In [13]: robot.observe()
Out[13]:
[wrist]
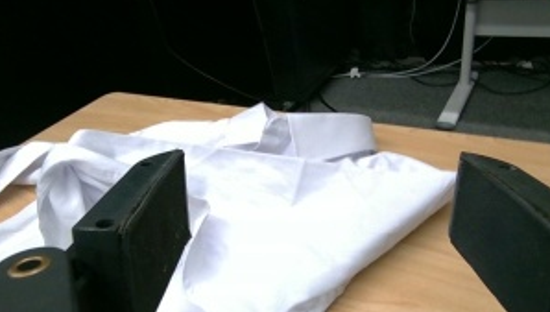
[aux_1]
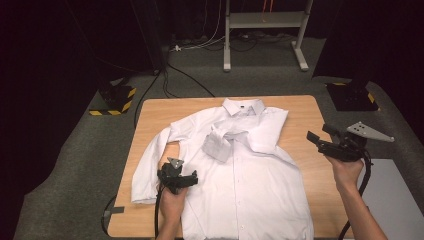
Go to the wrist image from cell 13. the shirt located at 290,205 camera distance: 0.4 meters
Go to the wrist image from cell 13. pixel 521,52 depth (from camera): 1.9 meters
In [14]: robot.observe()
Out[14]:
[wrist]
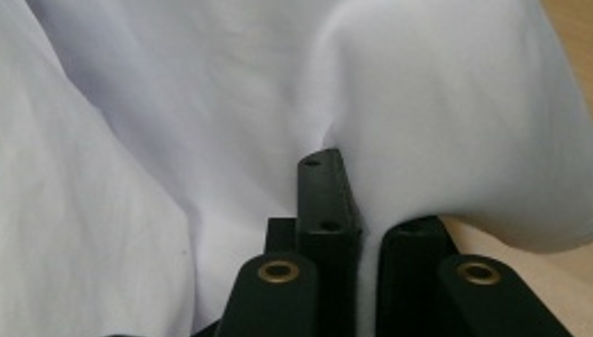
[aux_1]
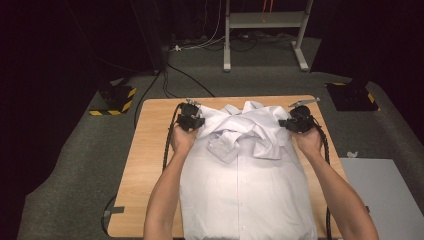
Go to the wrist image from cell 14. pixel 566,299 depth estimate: 0.2 meters
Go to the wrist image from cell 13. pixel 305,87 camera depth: 1.8 meters
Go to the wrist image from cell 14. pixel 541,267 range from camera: 0.2 meters
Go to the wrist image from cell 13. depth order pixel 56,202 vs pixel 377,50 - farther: Pixel 377,50
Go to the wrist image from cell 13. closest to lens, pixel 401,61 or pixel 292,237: Pixel 292,237
